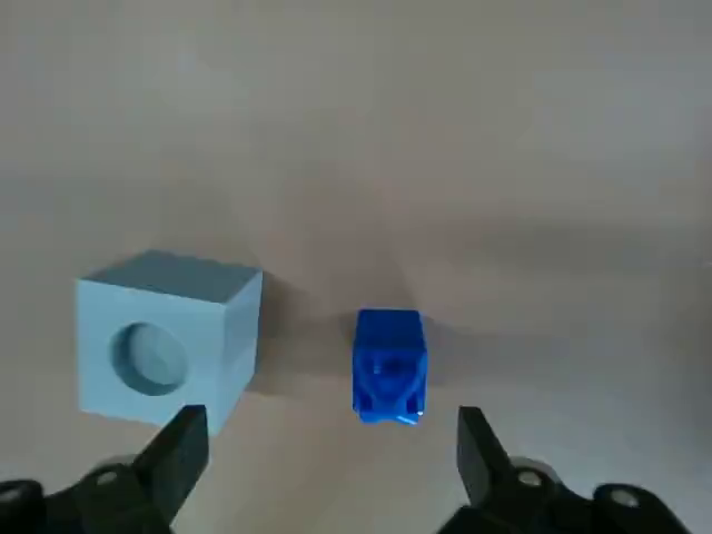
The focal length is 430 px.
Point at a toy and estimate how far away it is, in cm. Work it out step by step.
Pixel: (389, 365)
Edges: (352, 367), (427, 367)
Apparent size = 427 − 352 = 75 px
Physical size ≈ 4.5 cm
Depth = focal length × physical size ÷ apparent size = 430 × 4.5 ÷ 75 = 25.8 cm
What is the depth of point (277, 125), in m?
0.293
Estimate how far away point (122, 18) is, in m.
0.282
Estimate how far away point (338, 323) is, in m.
0.327
